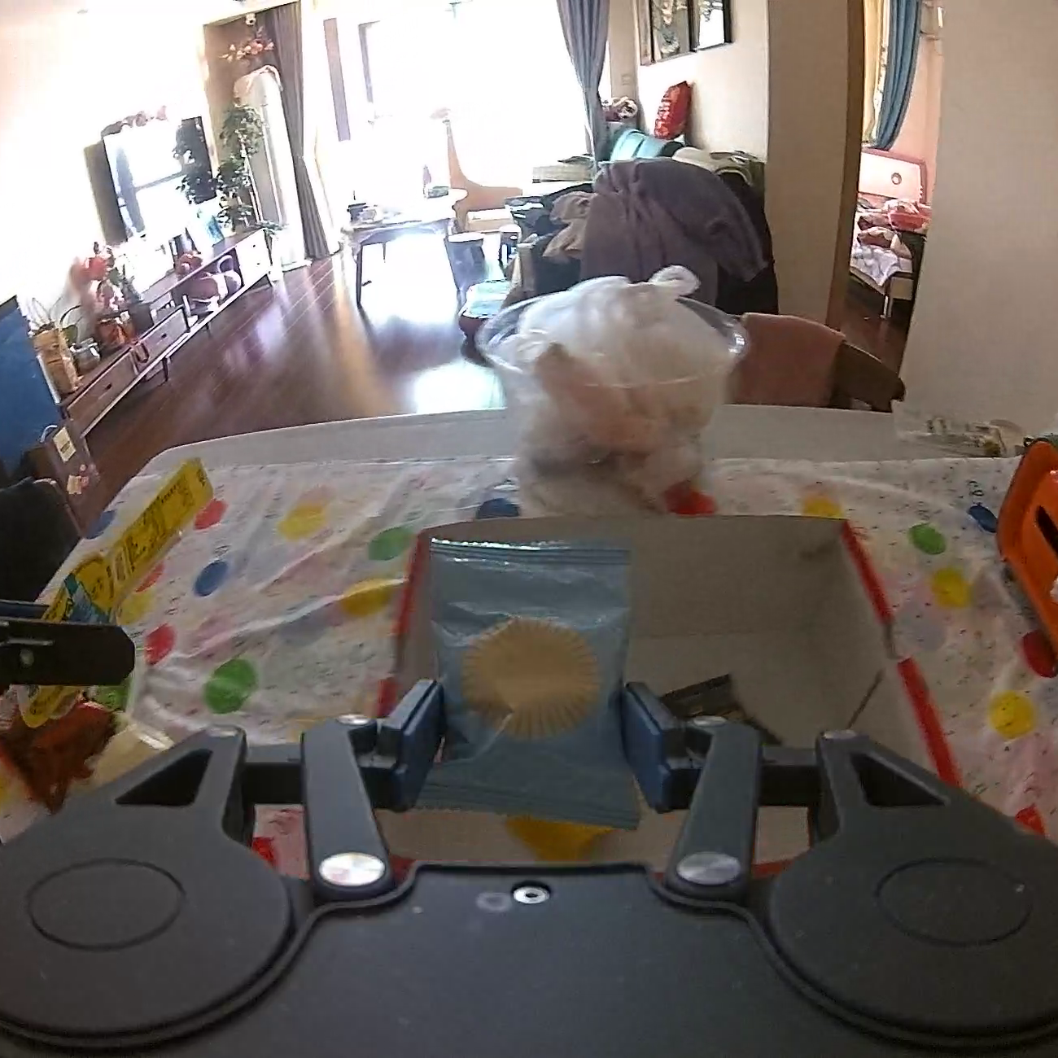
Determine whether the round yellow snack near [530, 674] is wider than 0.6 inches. yes
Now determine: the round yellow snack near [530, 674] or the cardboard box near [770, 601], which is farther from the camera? cardboard box
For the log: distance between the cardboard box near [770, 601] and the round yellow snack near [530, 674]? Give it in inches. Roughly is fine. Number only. 13
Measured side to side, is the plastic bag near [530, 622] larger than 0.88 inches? yes
